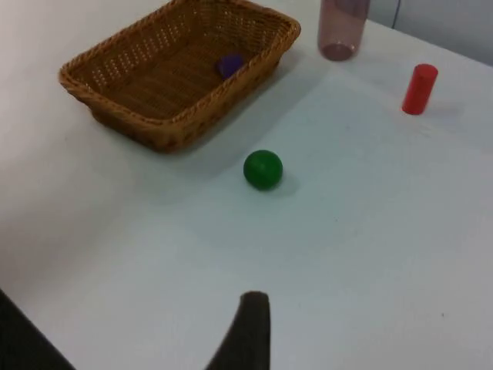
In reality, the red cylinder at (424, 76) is 29 millimeters wide.
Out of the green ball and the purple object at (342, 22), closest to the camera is the green ball.
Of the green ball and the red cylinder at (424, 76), the red cylinder is taller.
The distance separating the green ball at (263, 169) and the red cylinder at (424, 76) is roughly 242 millimeters.
